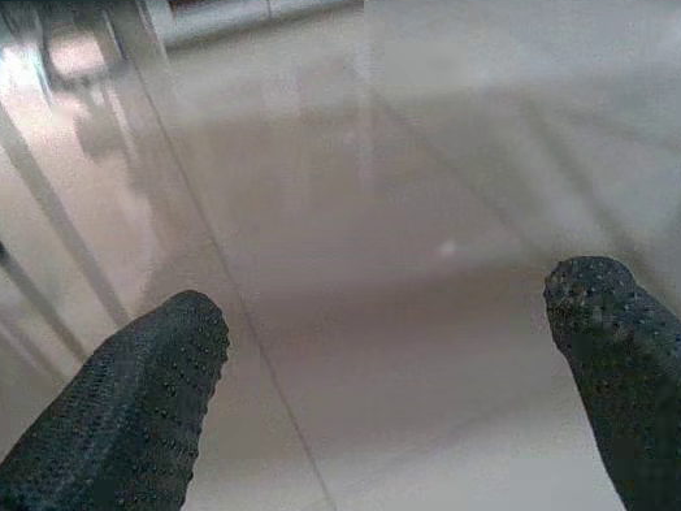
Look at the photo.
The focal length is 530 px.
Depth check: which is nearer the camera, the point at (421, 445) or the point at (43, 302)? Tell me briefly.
It's the point at (421, 445).
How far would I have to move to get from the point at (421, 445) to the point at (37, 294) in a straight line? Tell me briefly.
Best guess: 0.729 metres.
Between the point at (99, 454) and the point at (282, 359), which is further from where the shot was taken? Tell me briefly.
The point at (282, 359), it's more distant.
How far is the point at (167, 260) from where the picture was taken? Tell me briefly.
0.996 metres, roughly.
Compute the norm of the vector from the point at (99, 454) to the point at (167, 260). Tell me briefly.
That's roughly 0.981 metres.
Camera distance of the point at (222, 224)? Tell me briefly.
Around 1.049 metres.
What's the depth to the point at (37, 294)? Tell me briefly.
Roughly 0.964 metres.
